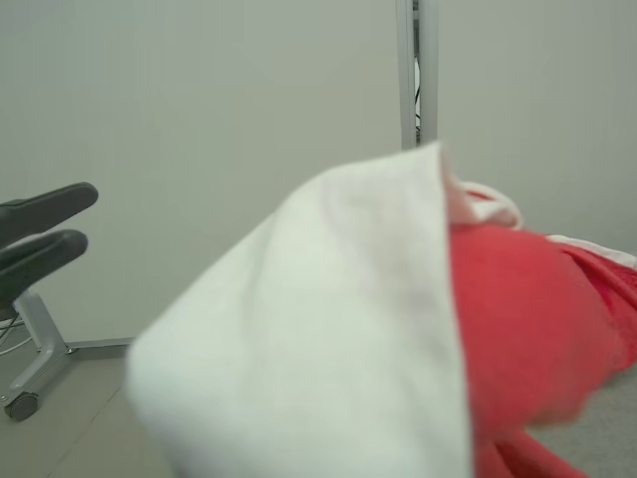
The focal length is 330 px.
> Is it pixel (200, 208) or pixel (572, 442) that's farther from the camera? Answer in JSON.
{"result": "pixel (200, 208)"}
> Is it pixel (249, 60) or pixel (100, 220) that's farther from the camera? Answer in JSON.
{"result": "pixel (100, 220)"}
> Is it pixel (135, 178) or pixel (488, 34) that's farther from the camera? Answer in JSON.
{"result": "pixel (135, 178)"}
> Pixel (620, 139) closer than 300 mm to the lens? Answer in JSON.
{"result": false}
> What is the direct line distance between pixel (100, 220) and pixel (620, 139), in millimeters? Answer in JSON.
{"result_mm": 1190}
